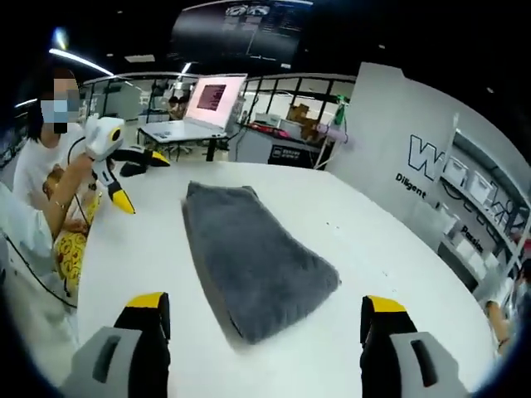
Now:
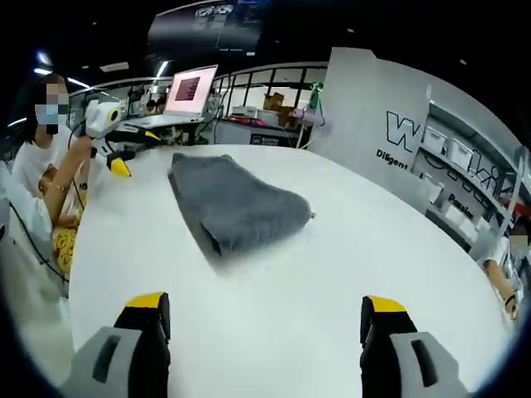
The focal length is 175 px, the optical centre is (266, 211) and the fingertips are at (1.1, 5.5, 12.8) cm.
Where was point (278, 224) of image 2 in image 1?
[303, 303]
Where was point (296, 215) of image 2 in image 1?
[323, 288]
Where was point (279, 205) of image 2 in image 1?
[305, 274]
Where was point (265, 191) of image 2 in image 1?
[291, 250]
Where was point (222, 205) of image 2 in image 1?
[242, 269]
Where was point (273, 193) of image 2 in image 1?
[299, 255]
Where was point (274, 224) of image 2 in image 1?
[299, 304]
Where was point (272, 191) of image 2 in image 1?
[299, 252]
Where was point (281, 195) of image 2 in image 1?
[308, 258]
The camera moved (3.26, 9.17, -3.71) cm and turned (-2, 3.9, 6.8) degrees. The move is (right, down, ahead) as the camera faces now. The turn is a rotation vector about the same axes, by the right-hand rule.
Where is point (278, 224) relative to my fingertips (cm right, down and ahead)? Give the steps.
In image 1: (303, 303)
Lens distortion: too large to triangulate
Depth ~ 26.4 cm
Right of the camera = (x - centre x) * depth / focal length = (278 - 266) * 26.4 / 175 = 1.8 cm
Down from the camera = (y - centre y) * depth / focal length = (224 - 211) * 26.4 / 175 = 2.0 cm
Offset = (right, down, depth) - fingertips = (1.8, 2.0, 26.4) - (1.1, 5.5, 12.8) = (0.7, -3.5, 13.6) cm
Between the fingers? no
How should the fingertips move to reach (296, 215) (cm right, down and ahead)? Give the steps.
In image 1: (323, 288)
Lens distortion: too large to triangulate
Depth ~ 28.7 cm
Right of the camera = (x - centre x) * depth / focal length = (296 - 266) * 28.7 / 175 = 4.9 cm
Down from the camera = (y - centre y) * depth / focal length = (215 - 211) * 28.7 / 175 = 0.7 cm
Offset = (right, down, depth) - fingertips = (4.9, 0.7, 28.7) - (1.1, 5.5, 12.8) = (3.8, -4.8, 15.9) cm
Between the fingers? no
